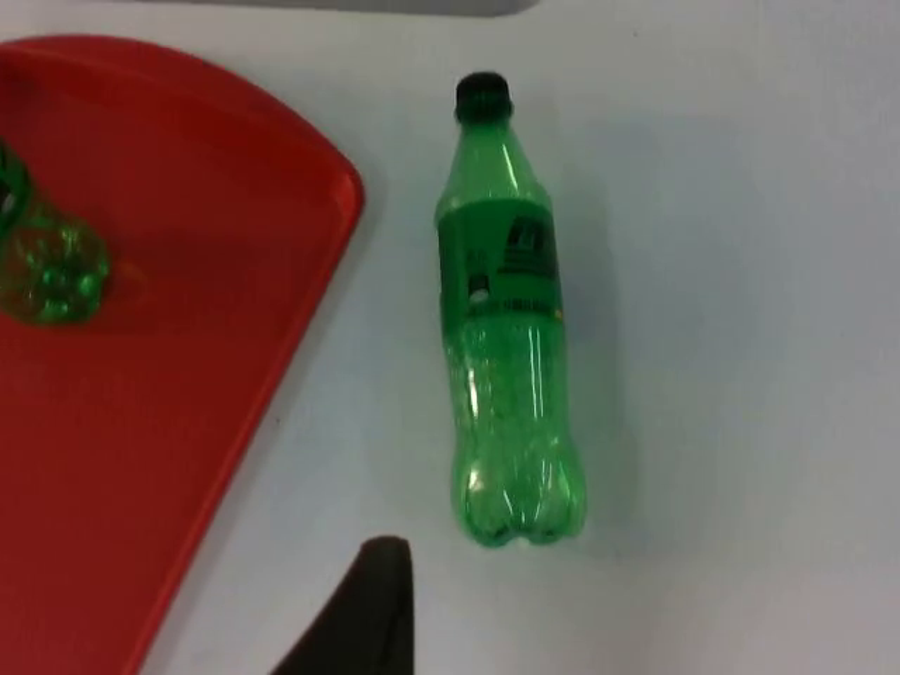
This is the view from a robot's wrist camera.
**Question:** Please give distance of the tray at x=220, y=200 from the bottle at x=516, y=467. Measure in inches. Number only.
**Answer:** 9.4

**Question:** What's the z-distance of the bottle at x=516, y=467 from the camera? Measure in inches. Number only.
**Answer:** 14.5

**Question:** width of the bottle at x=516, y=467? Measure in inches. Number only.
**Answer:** 2.2

